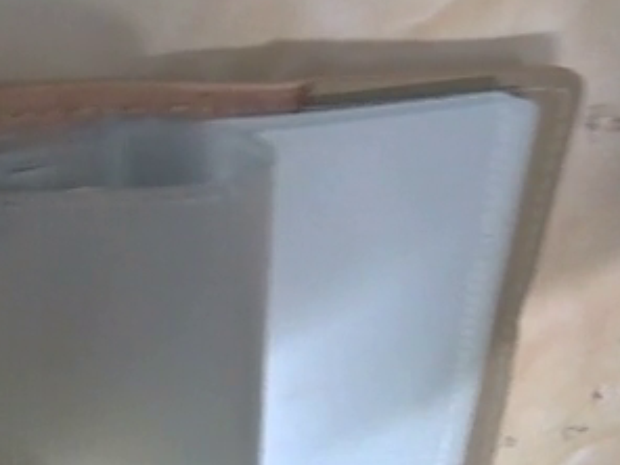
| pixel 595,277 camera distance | 0.18 metres |
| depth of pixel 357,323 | 0.12 metres |
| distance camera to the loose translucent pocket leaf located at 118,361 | 0.09 metres |
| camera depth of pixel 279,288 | 0.11 metres |
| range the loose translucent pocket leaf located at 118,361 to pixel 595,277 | 0.12 metres |
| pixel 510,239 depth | 0.14 metres |
